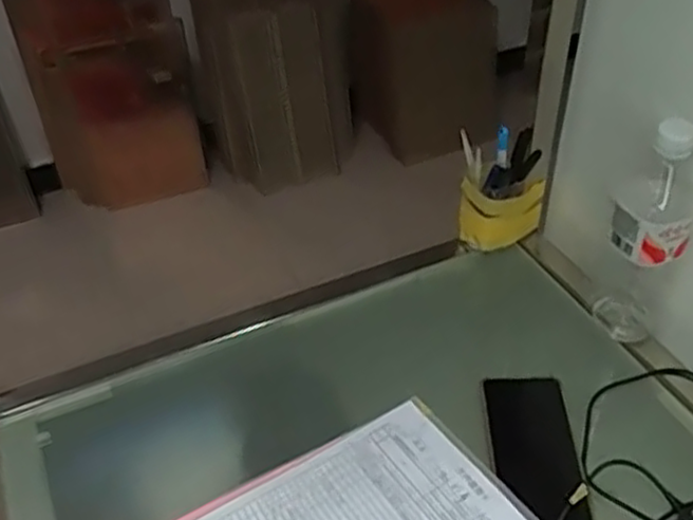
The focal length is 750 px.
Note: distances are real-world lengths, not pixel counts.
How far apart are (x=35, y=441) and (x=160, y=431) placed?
112 millimetres

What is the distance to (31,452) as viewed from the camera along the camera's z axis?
0.694 metres

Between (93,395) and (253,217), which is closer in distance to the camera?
(93,395)

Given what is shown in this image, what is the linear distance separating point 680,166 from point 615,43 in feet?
0.601

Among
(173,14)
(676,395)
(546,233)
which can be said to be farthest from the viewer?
(173,14)

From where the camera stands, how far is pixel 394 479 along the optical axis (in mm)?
635

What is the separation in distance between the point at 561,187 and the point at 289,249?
4.781ft

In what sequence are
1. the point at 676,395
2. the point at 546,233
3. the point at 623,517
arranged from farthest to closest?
the point at 546,233 → the point at 676,395 → the point at 623,517

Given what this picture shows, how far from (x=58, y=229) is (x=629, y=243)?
6.256 ft

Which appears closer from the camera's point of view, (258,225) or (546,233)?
(546,233)

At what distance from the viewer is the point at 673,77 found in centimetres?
76.2

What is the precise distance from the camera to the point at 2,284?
2181 mm

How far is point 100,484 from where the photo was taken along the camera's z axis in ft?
2.357

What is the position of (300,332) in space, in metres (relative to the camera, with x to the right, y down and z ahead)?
(-0.048, 0.077, 0.800)

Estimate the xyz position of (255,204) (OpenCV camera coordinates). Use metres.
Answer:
(-0.268, -0.163, 2.224)

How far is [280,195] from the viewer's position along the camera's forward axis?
87.09 inches

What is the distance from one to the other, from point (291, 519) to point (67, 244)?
1.827 m

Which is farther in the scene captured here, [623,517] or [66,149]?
[66,149]

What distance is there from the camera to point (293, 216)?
222.8 centimetres

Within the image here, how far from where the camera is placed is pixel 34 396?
72.9 cm

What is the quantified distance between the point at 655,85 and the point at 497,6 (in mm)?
1783

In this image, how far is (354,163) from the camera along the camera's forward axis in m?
2.234

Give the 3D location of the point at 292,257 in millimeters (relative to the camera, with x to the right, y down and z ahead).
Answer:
(-163, -8, 2268)
